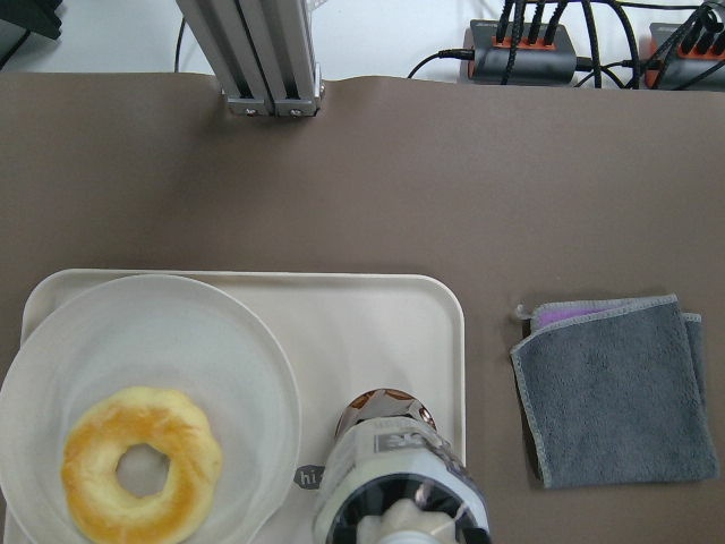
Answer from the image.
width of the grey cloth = 5.1 in
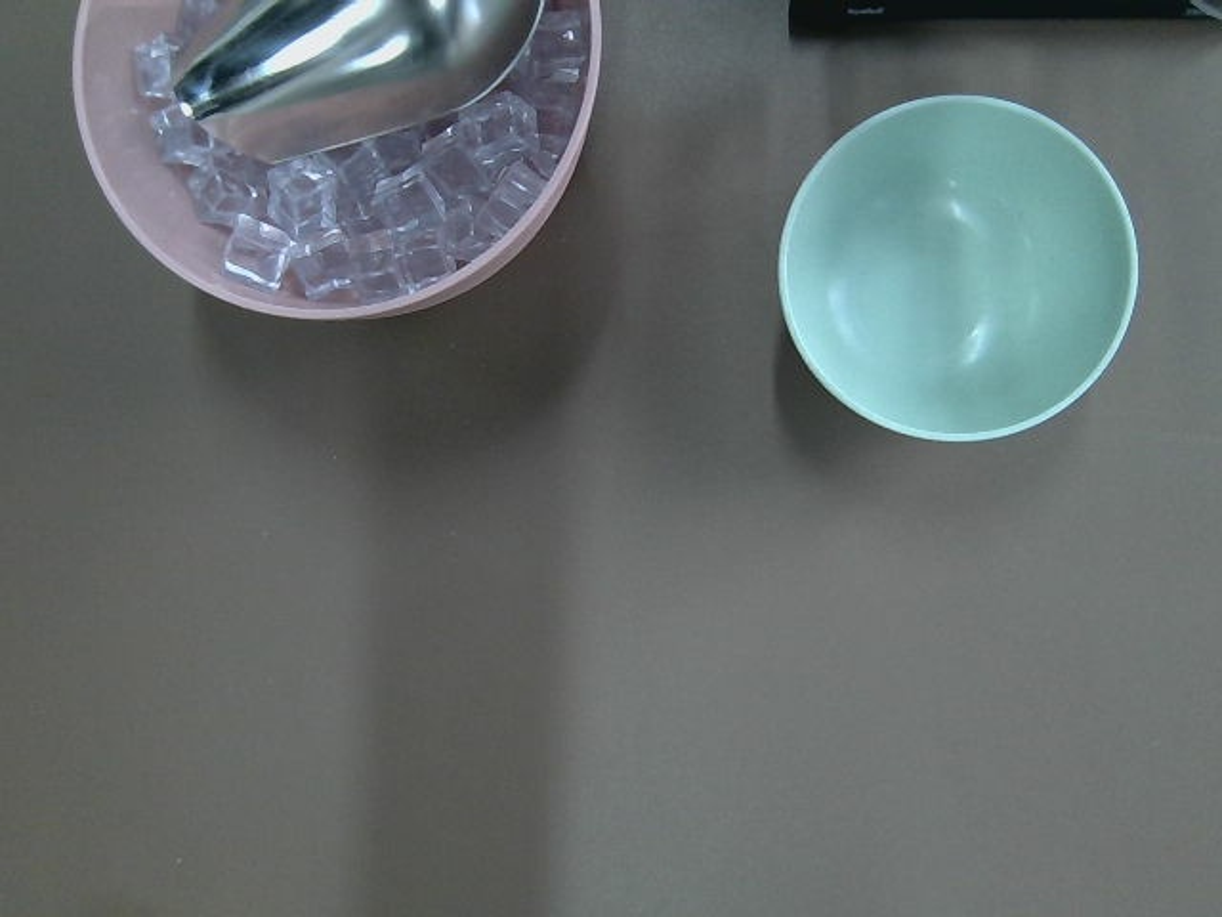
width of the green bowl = 5.4 in
